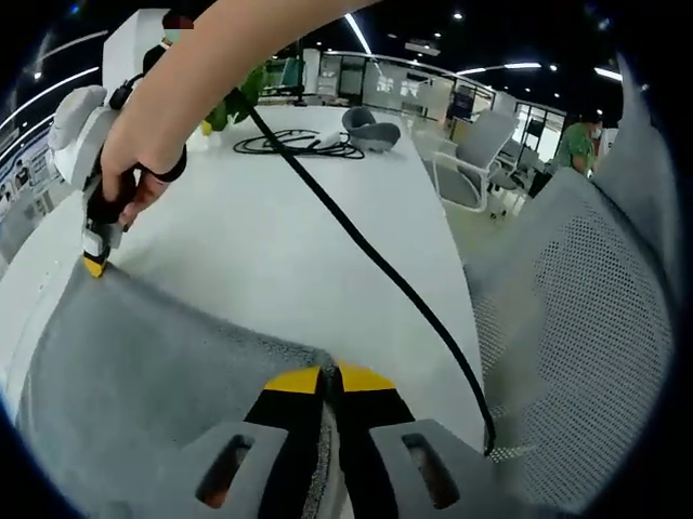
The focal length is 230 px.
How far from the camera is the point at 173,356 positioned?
0.12 metres

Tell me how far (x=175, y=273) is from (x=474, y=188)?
1.41 meters

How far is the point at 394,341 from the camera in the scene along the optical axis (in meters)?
0.16

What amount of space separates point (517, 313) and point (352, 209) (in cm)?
22.8

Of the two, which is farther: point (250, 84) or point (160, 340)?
point (250, 84)

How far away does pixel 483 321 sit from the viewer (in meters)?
0.18

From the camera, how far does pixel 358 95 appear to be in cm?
489.3

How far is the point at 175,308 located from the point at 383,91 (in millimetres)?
6555

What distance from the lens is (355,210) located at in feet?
0.96

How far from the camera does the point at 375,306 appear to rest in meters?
0.18

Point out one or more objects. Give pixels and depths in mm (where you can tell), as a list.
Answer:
- black cable (371, 254)
- mesh chair (574, 325)
- white table (270, 216): 266 mm
- grey towel (153, 368): 112 mm
- coil (304, 142)

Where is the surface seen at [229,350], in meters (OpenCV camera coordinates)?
(-0.073, 0.058, 0.134)

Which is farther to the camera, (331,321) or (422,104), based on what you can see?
(422,104)

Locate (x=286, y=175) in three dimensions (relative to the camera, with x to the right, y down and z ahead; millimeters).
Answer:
(-86, -148, 359)

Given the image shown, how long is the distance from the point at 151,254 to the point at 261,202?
161mm

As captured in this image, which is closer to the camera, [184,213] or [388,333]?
[388,333]

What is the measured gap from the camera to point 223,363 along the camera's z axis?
127 mm

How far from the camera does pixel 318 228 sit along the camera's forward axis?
0.26 m
